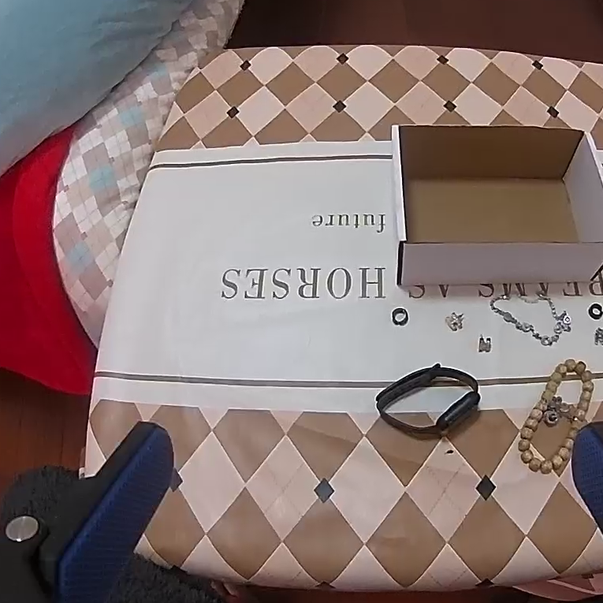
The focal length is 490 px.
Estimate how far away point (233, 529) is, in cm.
32.3
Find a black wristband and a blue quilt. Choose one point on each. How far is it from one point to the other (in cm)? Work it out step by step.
Black wristband: at (429, 376), depth: about 36.4 cm
Blue quilt: at (13, 27), depth: about 36.3 cm
Offset in the image plane: about 55.6 cm
Depth offset = 36.4 - 36.3 = 0.1 cm
Distance = sqrt(offset in the image plane^2 + depth offset^2) = sqrt(55.6^2 + 0.1^2) = 55.6 cm
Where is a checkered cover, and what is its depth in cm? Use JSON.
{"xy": [110, 152], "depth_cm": 45.5}
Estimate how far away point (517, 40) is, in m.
1.255
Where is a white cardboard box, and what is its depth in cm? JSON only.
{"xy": [486, 202], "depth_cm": 44.5}
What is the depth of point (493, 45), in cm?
124.4
